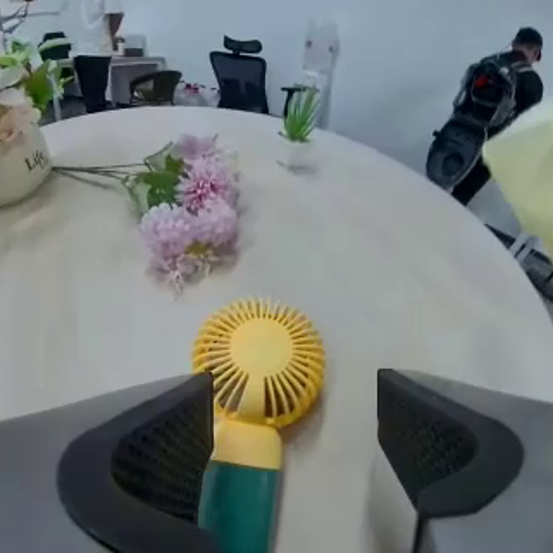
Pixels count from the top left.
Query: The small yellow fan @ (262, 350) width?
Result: 0.078 m
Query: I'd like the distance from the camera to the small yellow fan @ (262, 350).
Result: 0.146 m
